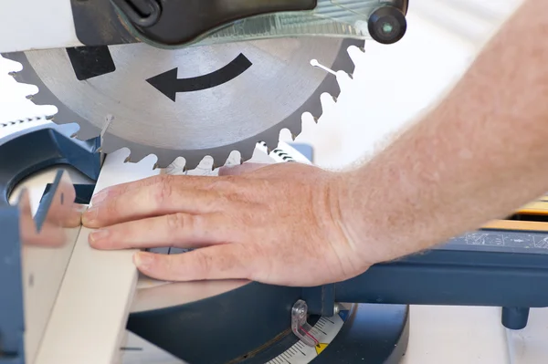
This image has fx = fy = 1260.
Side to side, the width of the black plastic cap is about 2.4 centimetres.
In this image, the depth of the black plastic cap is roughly 78.4 centimetres.
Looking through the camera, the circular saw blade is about 83.9 centimetres away.
